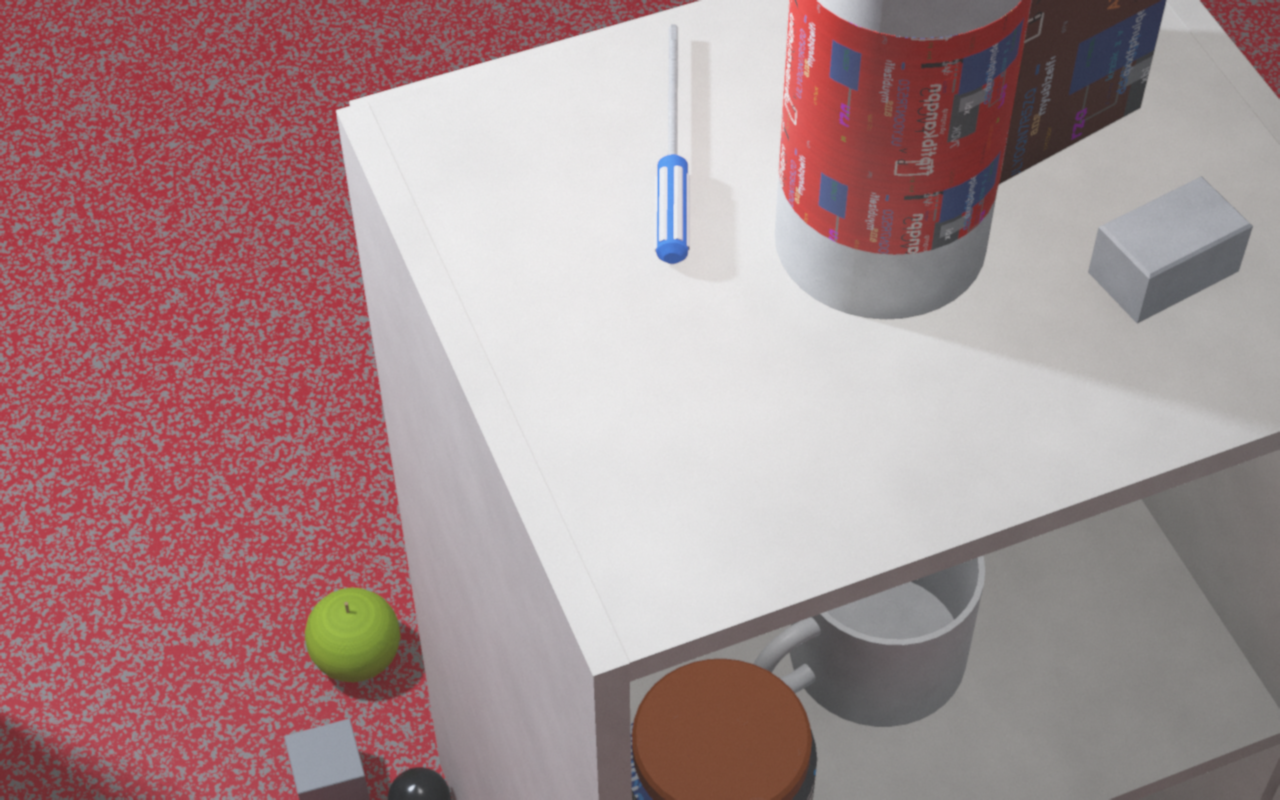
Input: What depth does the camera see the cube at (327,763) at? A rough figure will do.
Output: ~1413 mm.
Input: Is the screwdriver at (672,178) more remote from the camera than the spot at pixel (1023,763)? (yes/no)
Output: No.
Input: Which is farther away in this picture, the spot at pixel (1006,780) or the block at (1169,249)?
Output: The spot at pixel (1006,780).
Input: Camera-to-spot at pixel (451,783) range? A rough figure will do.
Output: ~1427 mm.
